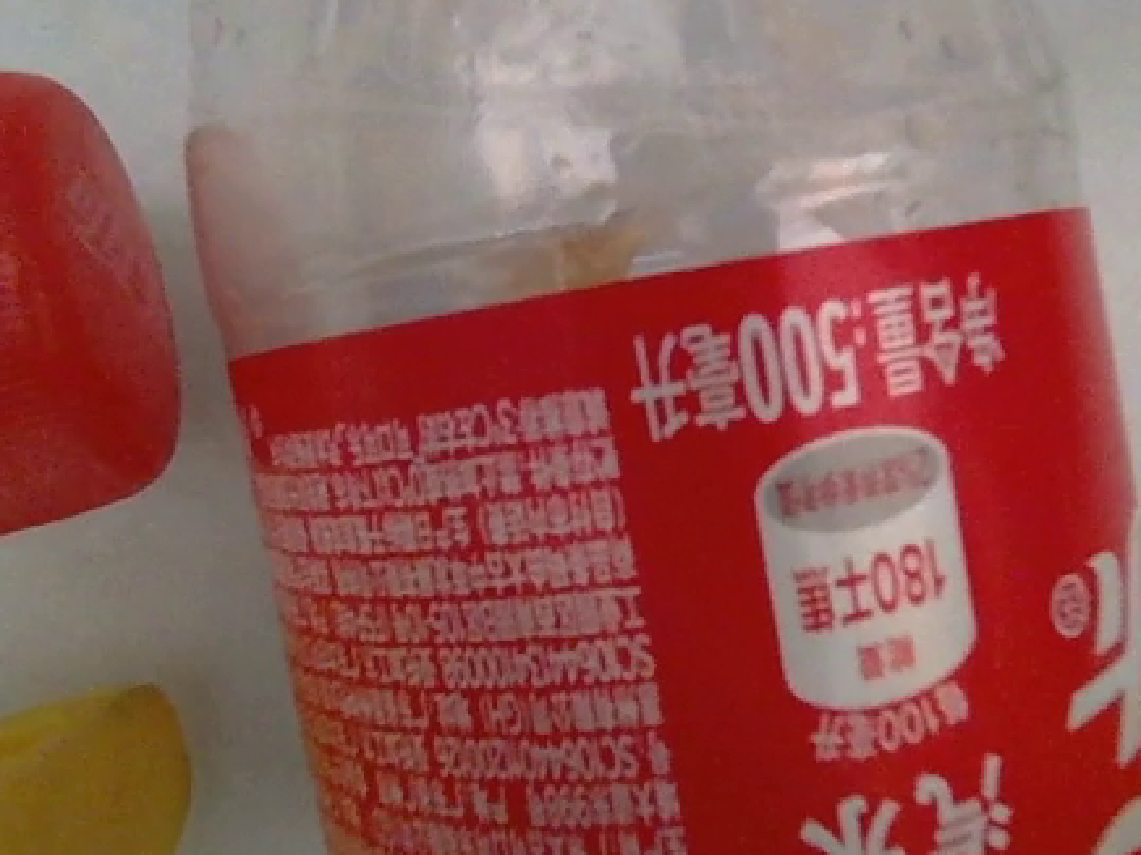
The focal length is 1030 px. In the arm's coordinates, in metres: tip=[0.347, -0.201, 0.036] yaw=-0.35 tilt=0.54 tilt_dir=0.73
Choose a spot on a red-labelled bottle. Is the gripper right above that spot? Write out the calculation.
Red-labelled bottle: at (681, 513)
Spot straight below the gripper: (672, 736)
Error right in the picture ≈ -0.012 m
Error up in the picture ≈ 0.027 m
Picture right, in the arm's axes = (cos(yaw), sin(yaw)) = (cos(-0.35), sin(-0.35)) = (0.939, -0.343)
Picture up, in the arm's axes = (-sin(yaw), cos(yaw)) = (0.343, 0.939)
Move = error right × picture right + error up × picture up = -0.012 × (0.939, -0.343) + 0.027 × (0.343, 0.939) = (-0.002, 0.029) m
Target = tip + move = (0.347, -0.201) + (-0.002, 0.029) = (0.345, -0.172) m
Distance to move = √((-0.002)² + 0.029²) = 0.029 m
Lined up (within 0.02 m)? 0.029 ≥ 0.02, so no
